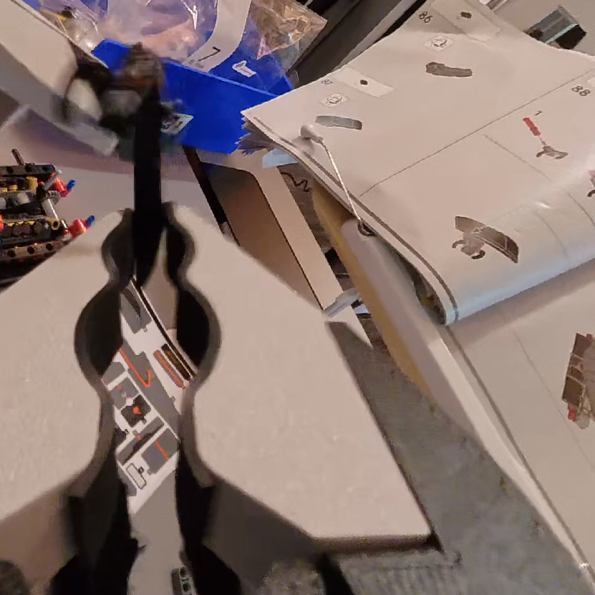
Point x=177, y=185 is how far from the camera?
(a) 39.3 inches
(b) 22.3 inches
(b)
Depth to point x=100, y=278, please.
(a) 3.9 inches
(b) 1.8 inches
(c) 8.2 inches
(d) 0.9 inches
(a)
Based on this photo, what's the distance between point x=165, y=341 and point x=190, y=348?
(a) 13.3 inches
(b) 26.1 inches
(a)
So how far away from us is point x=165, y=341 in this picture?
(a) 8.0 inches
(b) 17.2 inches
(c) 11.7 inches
(b)
